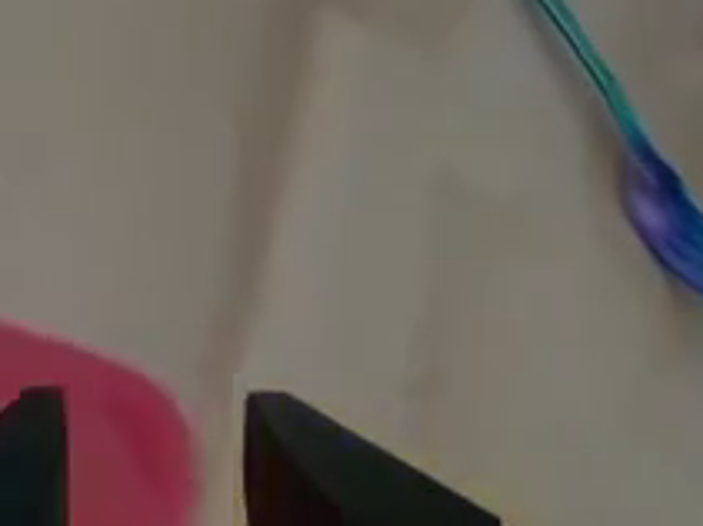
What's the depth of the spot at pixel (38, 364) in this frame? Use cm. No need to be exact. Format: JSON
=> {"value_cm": 24}
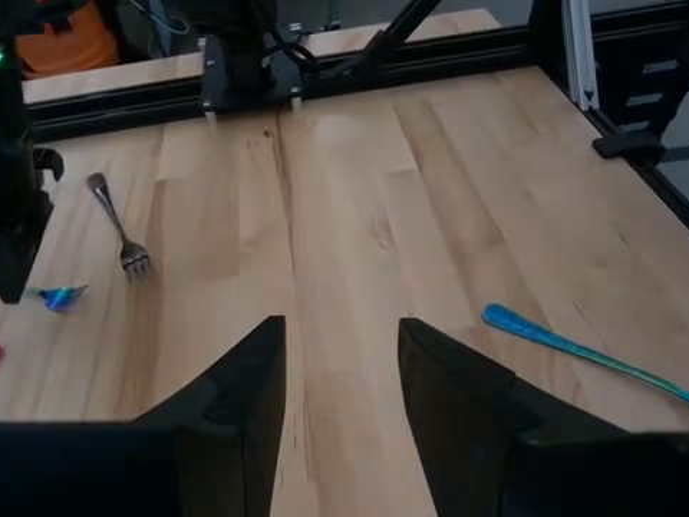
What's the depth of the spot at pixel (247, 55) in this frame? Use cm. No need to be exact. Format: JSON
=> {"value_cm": 53}
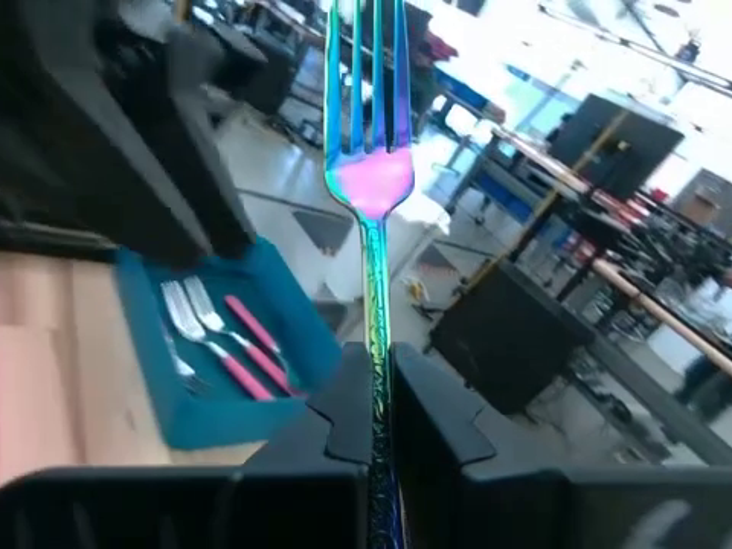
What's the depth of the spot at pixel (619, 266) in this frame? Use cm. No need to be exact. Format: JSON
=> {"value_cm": 264}
